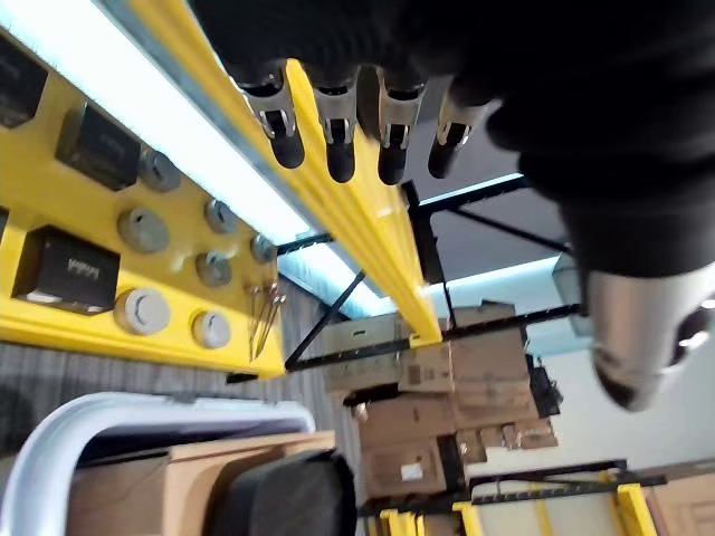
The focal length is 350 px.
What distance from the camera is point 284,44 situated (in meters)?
0.055

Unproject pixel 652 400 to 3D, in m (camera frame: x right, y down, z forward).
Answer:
(0.162, 0.063, 0.199)

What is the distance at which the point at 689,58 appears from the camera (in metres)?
0.041

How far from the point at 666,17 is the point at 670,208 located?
0.030 m

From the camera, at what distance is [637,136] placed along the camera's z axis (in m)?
0.055

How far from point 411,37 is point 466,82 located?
12 mm

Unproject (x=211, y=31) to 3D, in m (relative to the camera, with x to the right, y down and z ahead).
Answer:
(-0.024, -0.040, 0.054)

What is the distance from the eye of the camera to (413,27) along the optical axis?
46 mm

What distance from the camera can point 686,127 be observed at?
49 mm

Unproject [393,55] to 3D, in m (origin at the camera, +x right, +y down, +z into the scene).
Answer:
(0.004, -0.036, 0.054)

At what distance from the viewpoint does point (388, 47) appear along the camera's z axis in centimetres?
5.2

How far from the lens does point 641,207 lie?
6.0cm

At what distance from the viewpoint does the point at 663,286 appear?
0.341 ft

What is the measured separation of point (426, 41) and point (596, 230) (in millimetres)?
72

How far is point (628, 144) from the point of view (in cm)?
5.7
